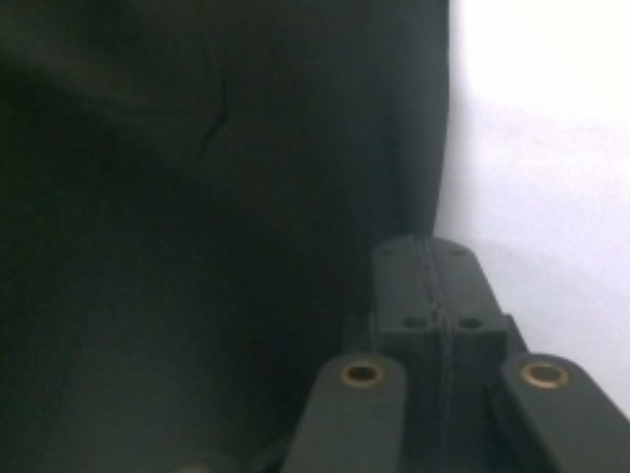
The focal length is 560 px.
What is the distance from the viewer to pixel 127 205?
4.71 inches

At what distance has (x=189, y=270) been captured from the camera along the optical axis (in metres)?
0.107

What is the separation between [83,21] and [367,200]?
9.9 centimetres

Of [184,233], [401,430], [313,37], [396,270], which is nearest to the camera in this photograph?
[401,430]

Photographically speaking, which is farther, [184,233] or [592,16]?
[592,16]

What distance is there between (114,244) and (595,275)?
0.098 m

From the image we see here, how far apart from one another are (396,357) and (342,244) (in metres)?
0.034

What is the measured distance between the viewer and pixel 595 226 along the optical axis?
4.65 inches

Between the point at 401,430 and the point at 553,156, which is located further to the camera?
the point at 553,156

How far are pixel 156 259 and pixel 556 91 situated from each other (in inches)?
4.06

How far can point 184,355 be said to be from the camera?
9.9 centimetres

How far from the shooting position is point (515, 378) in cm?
6.6

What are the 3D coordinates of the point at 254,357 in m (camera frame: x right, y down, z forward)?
(-0.010, 0.021, 0.098)

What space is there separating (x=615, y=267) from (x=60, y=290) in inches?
4.38

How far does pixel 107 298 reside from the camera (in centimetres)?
10.7

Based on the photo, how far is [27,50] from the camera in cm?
15.1

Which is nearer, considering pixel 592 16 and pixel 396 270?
pixel 396 270

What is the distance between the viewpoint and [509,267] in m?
0.117

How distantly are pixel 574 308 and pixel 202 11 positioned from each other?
118 millimetres

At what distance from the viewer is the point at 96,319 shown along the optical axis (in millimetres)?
105

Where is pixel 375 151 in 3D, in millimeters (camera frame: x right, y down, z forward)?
(13, -18, 117)

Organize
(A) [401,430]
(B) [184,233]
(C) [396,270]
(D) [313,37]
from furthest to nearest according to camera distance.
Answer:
1. (D) [313,37]
2. (B) [184,233]
3. (C) [396,270]
4. (A) [401,430]

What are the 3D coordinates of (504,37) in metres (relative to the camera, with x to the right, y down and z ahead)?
(0.051, -0.054, 0.148)
